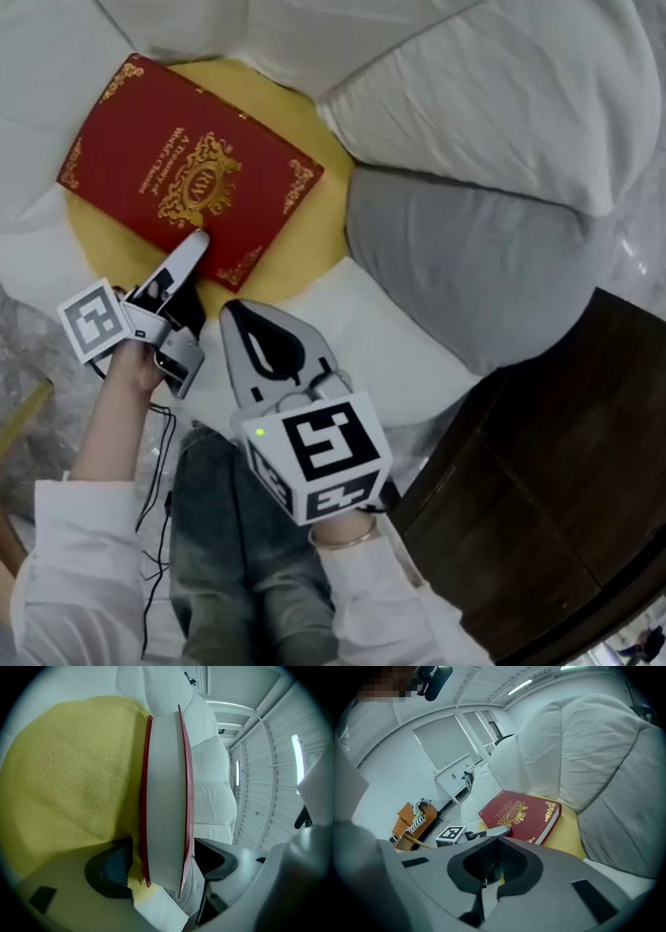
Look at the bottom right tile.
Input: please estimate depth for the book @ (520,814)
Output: The camera is 0.223 metres from the book @ (520,814).
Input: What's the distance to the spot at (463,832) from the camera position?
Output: 0.167 metres from the camera.
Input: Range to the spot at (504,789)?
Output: Approximately 0.438 metres.
